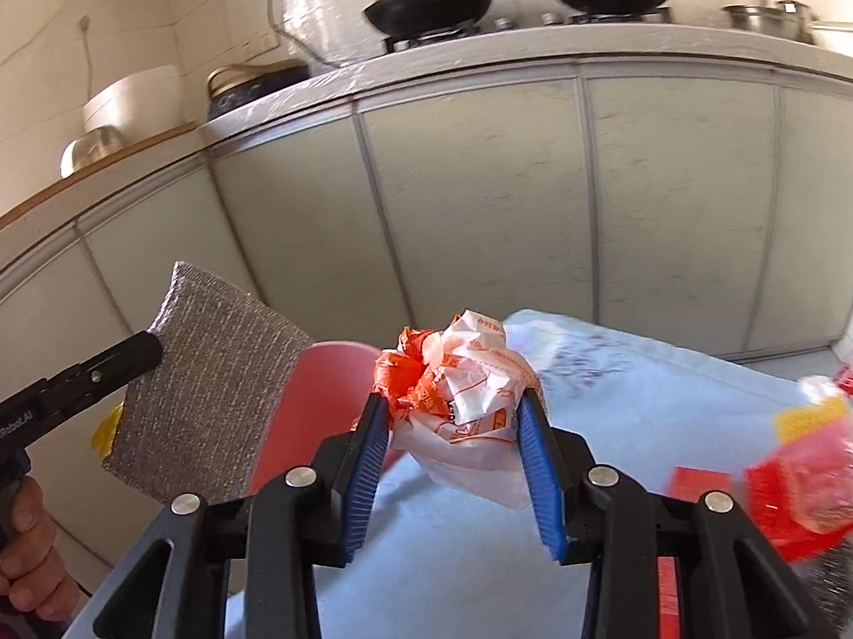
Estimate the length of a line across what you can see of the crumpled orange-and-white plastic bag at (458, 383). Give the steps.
Real size ≈ 6.1 cm
Edges: (445, 484), (469, 310)
Apparent size = √((469 − 445)² + (484 − 310)²) = 176 px
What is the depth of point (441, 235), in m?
0.761
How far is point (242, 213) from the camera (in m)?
0.803
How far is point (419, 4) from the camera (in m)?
0.675
